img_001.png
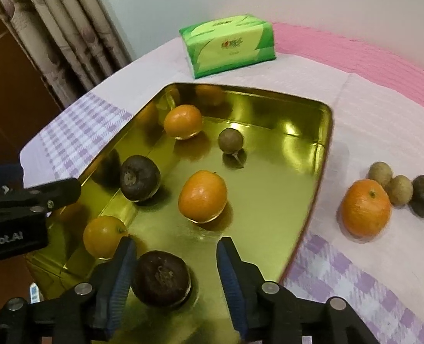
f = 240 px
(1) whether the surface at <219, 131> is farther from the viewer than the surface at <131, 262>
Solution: yes
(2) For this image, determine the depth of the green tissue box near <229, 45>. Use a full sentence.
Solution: In camera coordinates, the green tissue box near <229, 45> has a depth of 30.5 cm.
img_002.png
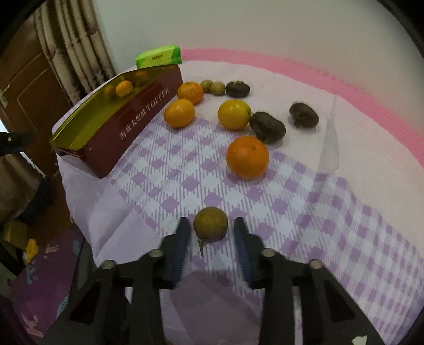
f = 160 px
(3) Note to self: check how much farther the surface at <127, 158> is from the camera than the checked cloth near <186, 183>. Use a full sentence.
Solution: How much farther the surface at <127, 158> is than the checked cloth near <186, 183> from the camera: 2.9 cm.
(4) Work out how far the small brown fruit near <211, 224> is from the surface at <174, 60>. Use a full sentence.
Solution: The distance from the small brown fruit near <211, 224> to the surface at <174, 60> is 47.3 cm.
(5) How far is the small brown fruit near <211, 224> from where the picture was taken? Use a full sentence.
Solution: The small brown fruit near <211, 224> is at a depth of 11.1 cm.
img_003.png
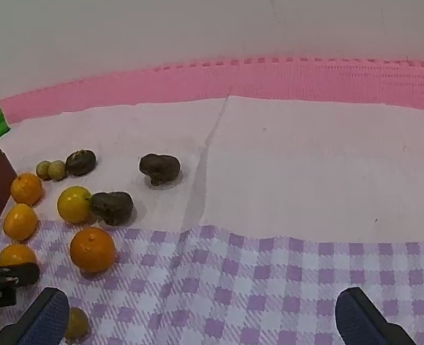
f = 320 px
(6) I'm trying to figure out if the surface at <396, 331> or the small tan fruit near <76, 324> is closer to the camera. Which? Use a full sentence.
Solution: When the surface at <396, 331> and the small tan fruit near <76, 324> are compared by distance to the camera, the closer is the surface at <396, 331>.
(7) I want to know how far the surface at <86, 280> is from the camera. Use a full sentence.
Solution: The range from the camera to the surface at <86, 280> is 24.7 cm.
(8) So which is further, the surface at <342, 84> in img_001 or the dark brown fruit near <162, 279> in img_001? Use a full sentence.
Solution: Comparing how far the surface at <342, 84> in img_001 and the dark brown fruit near <162, 279> in img_001 are from the camera, the farther is the surface at <342, 84> in img_001.
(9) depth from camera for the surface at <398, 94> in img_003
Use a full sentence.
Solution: The z-distance from the camera to the surface at <398, 94> in img_003 is 42.3 cm.
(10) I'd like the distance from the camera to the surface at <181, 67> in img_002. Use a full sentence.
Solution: The surface at <181, 67> in img_002 appears at a camera distance of 36.4 cm.
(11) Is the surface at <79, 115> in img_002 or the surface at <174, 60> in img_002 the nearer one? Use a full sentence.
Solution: For the surface at <79, 115> in img_002 versus the surface at <174, 60> in img_002, closer to the camera is the surface at <79, 115> in img_002.
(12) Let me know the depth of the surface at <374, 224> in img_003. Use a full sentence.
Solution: The camera sees the surface at <374, 224> in img_003 at a depth of 25.2 cm.
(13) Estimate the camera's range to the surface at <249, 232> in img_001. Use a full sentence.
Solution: The surface at <249, 232> in img_001 lies at roughly 17.4 cm from the camera.
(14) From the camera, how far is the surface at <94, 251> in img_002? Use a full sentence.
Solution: The distance between the lens and the surface at <94, 251> in img_002 is 12.2 cm.
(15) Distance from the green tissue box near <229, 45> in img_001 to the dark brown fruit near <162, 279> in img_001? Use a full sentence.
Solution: The 3D distance between the dark brown fruit near <162, 279> in img_001 and the green tissue box near <229, 45> in img_001 comes to 30.7 cm.
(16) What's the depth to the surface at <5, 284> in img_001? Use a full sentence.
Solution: The surface at <5, 284> in img_001 sits 72.9 cm from the camera.
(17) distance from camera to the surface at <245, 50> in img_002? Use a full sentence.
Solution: The surface at <245, 50> in img_002 has a depth from the camera of 40.5 cm.
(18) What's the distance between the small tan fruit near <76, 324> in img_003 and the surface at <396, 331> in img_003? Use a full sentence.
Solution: The distance separating the small tan fruit near <76, 324> in img_003 and the surface at <396, 331> in img_003 is roughly 20.9 cm.
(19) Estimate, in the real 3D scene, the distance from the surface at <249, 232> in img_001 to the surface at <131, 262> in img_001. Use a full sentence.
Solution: The distance separating the surface at <249, 232> in img_001 and the surface at <131, 262> in img_001 is roughly 10.2 cm.
